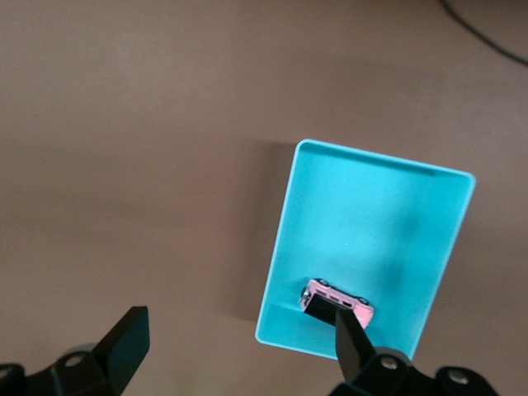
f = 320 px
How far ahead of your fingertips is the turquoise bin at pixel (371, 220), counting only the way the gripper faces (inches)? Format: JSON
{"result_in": 13.8}
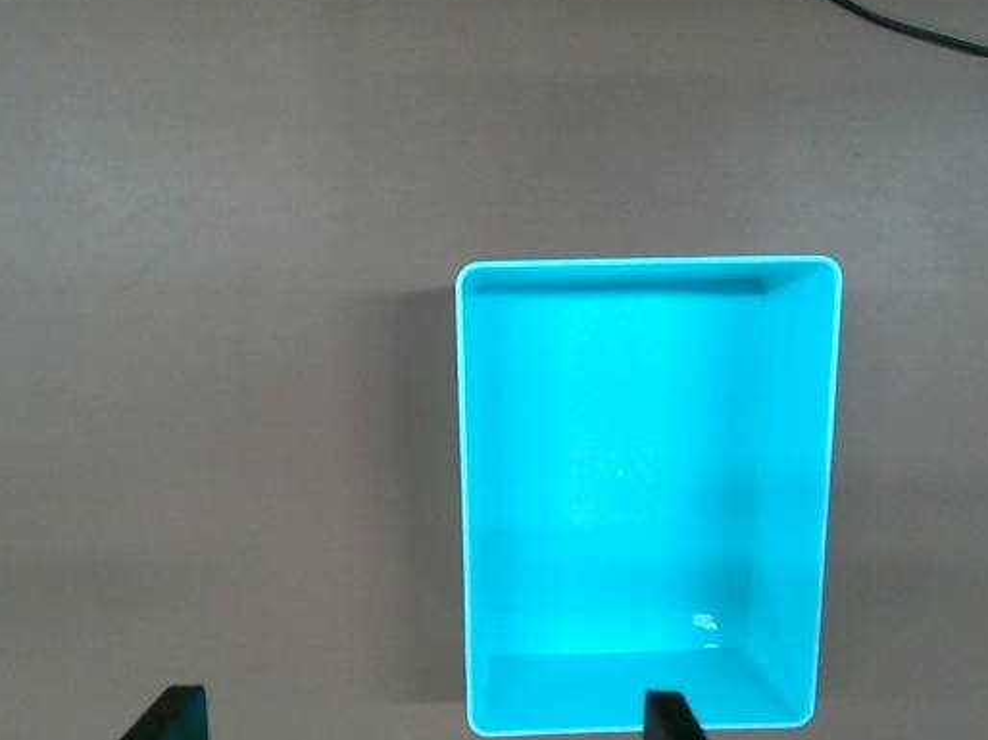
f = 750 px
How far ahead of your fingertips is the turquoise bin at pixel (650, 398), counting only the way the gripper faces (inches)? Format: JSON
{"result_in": 15.6}
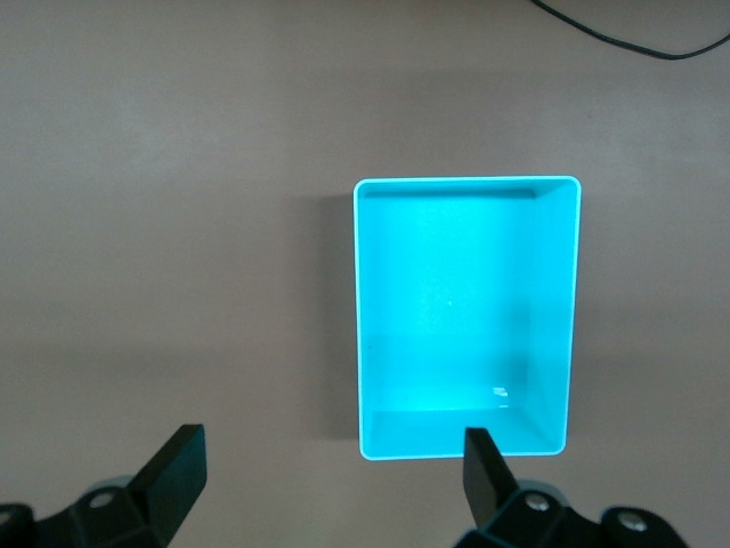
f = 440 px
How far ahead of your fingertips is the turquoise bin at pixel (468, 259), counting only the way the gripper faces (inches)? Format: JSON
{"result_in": 15.6}
